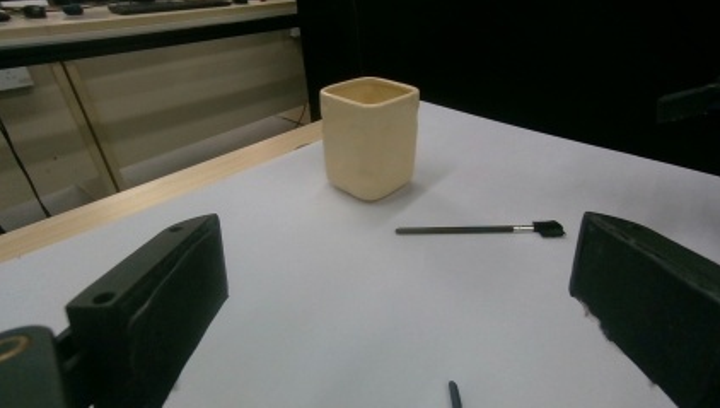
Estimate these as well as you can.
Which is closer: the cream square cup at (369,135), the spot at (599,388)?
the spot at (599,388)
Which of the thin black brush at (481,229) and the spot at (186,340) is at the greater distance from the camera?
the thin black brush at (481,229)
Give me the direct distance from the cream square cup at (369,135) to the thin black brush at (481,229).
0.141m
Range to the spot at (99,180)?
1.315m
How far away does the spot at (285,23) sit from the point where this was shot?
1.197m
